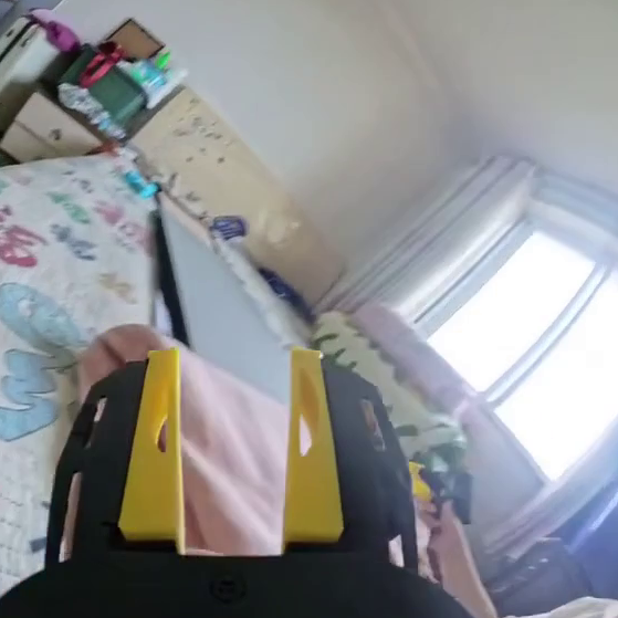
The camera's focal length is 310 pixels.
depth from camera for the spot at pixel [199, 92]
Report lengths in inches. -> 70.9
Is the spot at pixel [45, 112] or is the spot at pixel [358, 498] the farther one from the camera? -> spot at pixel [45, 112]
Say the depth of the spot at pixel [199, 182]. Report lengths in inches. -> 79.7
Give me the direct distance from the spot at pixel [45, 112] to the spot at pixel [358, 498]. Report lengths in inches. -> 76.8
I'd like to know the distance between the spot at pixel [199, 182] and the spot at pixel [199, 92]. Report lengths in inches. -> 26.3
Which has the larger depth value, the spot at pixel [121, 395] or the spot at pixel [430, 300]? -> spot at pixel [430, 300]
